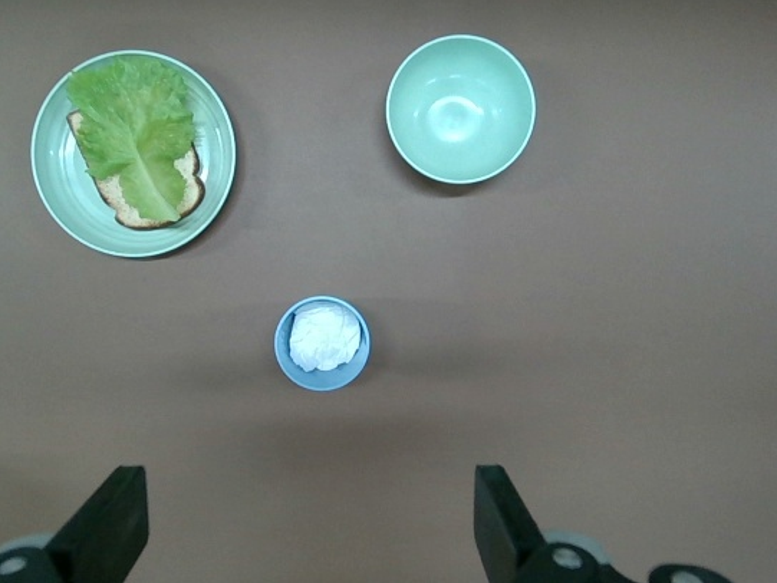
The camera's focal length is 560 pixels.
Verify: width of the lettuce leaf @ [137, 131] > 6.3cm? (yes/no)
yes
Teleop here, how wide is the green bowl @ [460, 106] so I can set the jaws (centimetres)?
I'd put it at 13.4cm.
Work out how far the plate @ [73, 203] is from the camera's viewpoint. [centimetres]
Close to 54.9cm.
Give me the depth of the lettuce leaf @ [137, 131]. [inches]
The lettuce leaf @ [137, 131] sits about 20.7in away.
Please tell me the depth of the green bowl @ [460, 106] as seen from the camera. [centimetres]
Its depth is about 54.2cm.
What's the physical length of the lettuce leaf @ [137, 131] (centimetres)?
It's about 16.2cm long.
